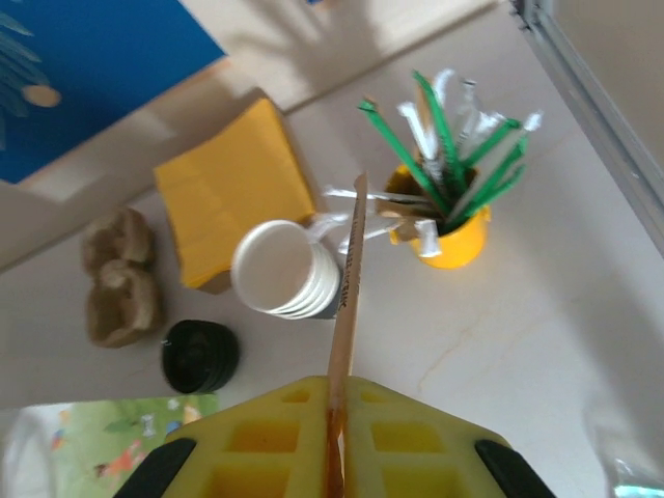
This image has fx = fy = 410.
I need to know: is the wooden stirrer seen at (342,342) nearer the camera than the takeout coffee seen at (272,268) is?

Yes.

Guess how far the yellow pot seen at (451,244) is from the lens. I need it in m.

It's about 0.399 m away.

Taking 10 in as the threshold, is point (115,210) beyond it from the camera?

Yes.

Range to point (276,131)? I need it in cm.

Roughly 55.5 cm.

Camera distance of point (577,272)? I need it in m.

Somewhere near 0.422 m.

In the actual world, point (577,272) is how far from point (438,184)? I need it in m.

Roughly 0.179 m in a straight line.

